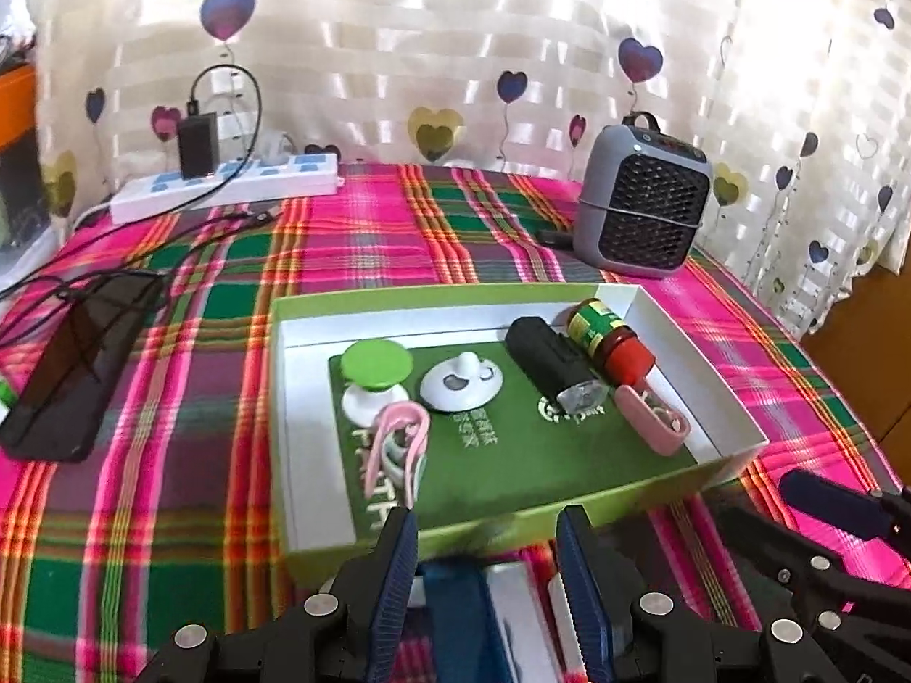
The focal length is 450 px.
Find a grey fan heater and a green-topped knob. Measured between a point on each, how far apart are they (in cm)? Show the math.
Grey fan heater: pixel (644, 201), depth ~ 31.7 cm
Green-topped knob: pixel (372, 368), depth ~ 19.5 cm
Difference across the image ~ 23.2 cm
Depth difference = 31.7 - 19.5 = 12.2 cm
Distance = sqrt(difference across the image**2 + depth difference**2) = sqrt(23.2**2 + 12.2**2) = 26.2 cm
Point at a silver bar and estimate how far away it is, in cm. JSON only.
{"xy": [532, 658], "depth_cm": 14.3}
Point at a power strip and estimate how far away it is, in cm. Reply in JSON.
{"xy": [231, 191], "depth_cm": 35.2}
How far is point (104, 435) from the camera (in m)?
0.172
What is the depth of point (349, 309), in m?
0.233
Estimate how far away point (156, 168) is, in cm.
38.2
